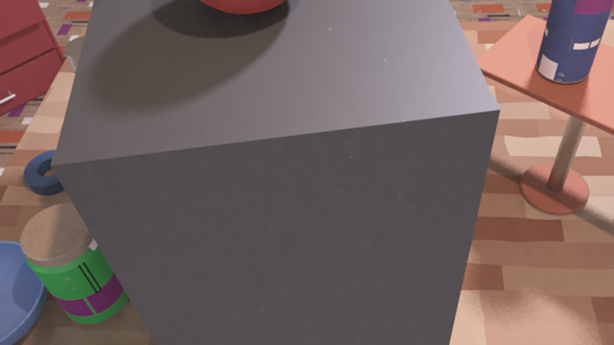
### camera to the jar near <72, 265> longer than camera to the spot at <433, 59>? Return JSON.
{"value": true}

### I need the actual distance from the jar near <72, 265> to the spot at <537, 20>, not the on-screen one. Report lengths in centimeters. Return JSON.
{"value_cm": 56.8}

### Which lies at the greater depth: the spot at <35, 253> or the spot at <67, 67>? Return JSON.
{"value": "spot at <67, 67>"}

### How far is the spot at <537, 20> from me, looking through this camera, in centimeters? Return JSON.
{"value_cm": 68.6}

